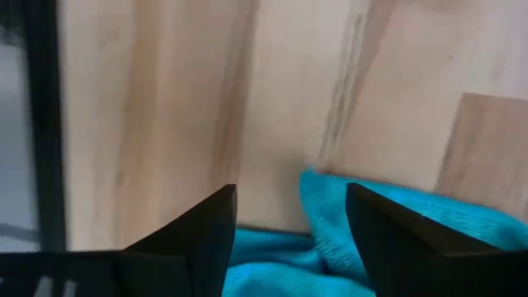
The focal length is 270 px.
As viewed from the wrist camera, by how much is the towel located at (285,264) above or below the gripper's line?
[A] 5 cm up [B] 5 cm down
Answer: [B] 5 cm down
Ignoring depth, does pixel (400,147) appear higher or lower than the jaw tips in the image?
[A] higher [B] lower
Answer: [A] higher
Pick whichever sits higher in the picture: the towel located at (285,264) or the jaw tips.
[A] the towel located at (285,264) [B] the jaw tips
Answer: [B] the jaw tips
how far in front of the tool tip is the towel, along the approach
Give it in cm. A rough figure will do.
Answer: 1 cm
